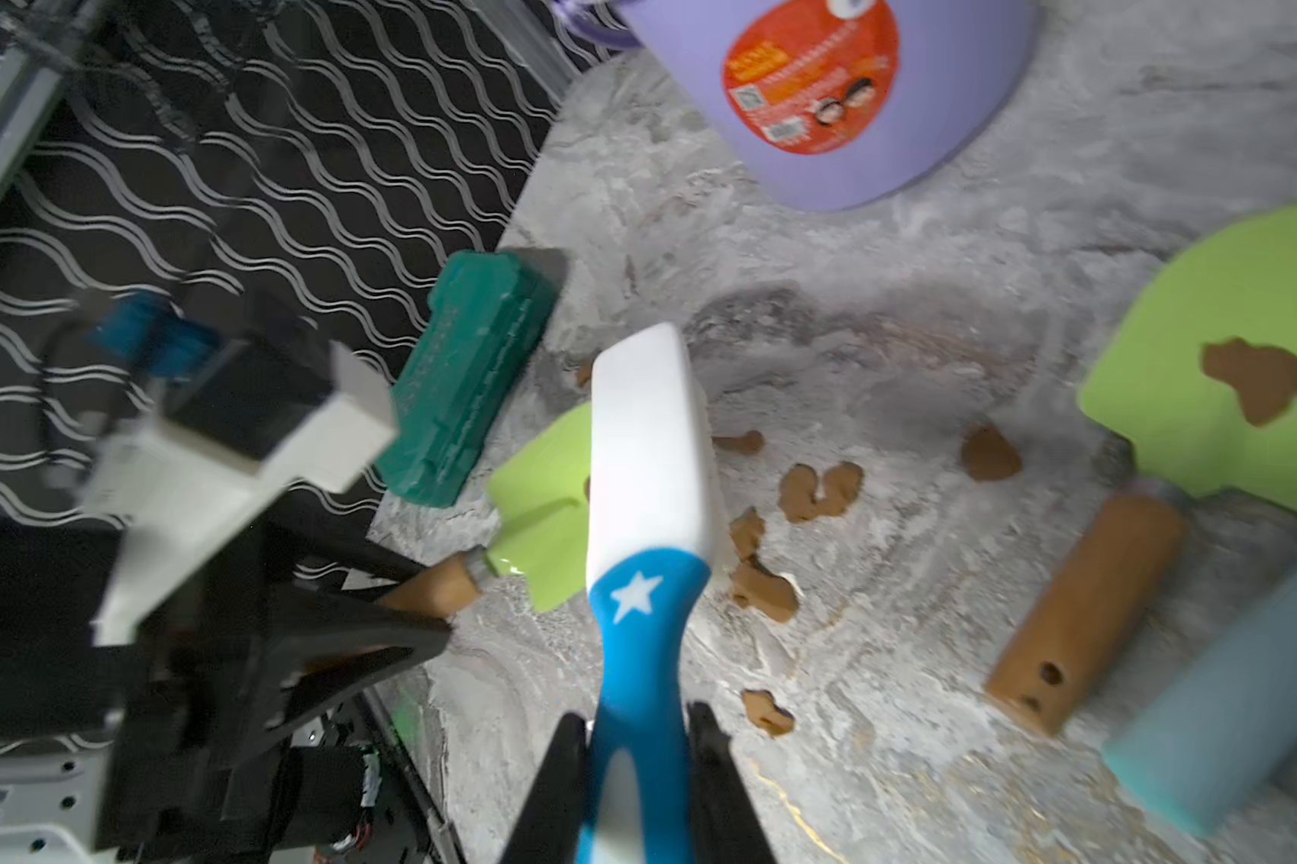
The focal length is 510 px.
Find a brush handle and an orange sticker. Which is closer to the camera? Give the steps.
Brush handle: at (635, 850), depth: about 6.9 cm
Orange sticker: at (813, 62), depth: about 22.7 cm
Comparison: 6.9 < 22.7
Closer: brush handle
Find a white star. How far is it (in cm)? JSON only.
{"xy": [635, 596], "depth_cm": 10.9}
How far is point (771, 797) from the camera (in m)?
0.231
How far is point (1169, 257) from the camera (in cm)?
20.5
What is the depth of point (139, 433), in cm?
12.3
